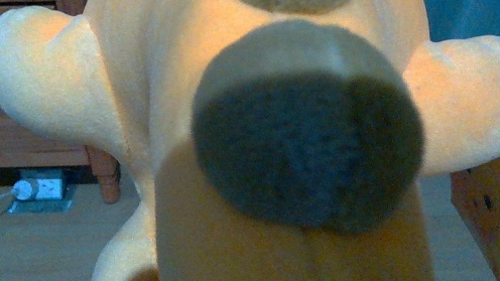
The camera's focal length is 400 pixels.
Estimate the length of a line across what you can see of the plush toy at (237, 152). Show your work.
Real size: about 12.3 cm
Opposite edges: (98, 260), (424, 8)
Size in pixels = sqrt((424 - 98)^2 + (260 - 8)^2) = 412 px
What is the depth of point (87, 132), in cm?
11.6
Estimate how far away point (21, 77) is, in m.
0.11
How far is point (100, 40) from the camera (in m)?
0.11
